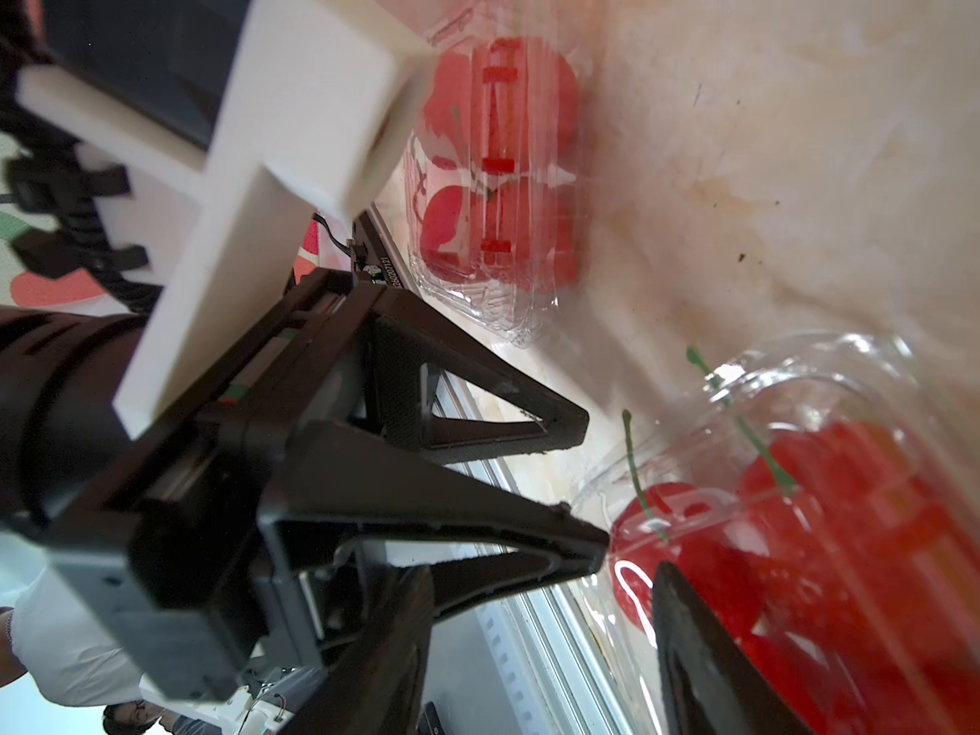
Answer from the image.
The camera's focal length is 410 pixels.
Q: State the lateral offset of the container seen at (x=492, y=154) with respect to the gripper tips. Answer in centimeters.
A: left: 1.5
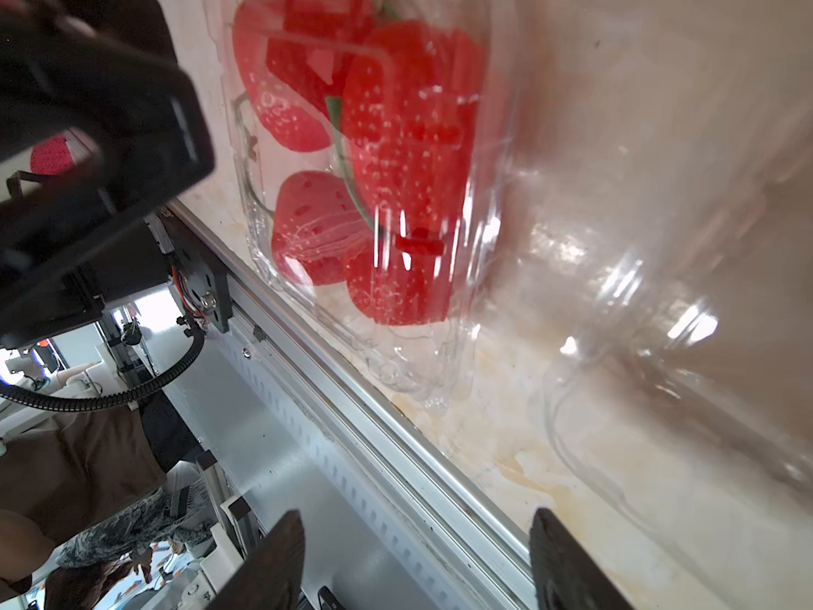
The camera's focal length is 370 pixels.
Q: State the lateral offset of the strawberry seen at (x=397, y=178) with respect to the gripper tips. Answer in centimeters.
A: left: 0.4
